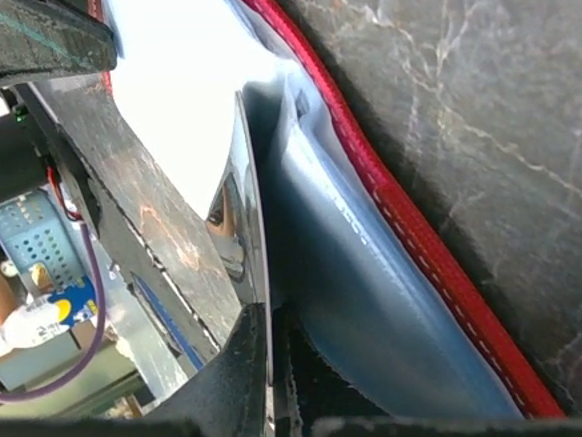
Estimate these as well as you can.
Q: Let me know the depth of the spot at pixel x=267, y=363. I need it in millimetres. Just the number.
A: 104
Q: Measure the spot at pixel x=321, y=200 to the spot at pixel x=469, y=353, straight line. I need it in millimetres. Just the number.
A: 35
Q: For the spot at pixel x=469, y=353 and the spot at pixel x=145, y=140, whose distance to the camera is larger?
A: spot at pixel x=145, y=140
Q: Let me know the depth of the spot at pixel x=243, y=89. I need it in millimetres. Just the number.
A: 114
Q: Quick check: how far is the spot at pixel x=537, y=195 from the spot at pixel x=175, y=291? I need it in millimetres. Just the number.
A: 258
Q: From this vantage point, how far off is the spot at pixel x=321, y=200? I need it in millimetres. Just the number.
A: 100
